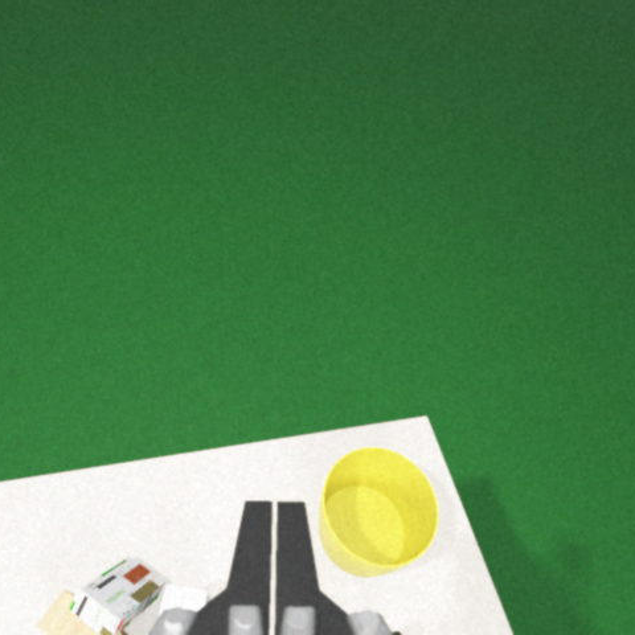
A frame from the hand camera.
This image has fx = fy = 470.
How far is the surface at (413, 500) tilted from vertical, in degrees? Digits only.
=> 4
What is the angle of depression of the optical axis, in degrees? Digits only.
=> 52
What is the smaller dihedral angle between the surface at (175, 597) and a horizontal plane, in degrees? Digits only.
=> 0
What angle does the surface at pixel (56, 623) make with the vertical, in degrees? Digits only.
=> 90
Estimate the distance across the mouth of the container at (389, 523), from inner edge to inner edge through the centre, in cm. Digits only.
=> 9.8
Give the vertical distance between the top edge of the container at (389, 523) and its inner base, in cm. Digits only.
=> 9.0
